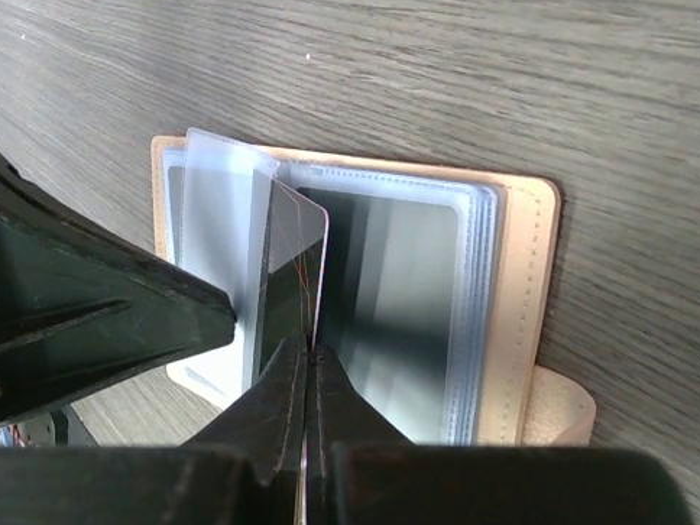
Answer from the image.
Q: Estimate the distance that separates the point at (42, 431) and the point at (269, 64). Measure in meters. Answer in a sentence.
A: The real-world distance between the point at (42, 431) and the point at (269, 64) is approximately 0.336m.
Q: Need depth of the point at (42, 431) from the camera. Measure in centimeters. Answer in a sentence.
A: The z-distance from the camera to the point at (42, 431) is 38.2cm.
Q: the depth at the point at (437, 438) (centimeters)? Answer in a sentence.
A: The camera sees the point at (437, 438) at a depth of 14.2cm.
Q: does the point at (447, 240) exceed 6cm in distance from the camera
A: Yes.
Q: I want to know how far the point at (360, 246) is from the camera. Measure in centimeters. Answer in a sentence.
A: The point at (360, 246) lies at roughly 14.9cm from the camera.
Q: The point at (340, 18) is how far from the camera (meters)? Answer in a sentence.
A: Looking through the camera, the point at (340, 18) is about 0.153m away.
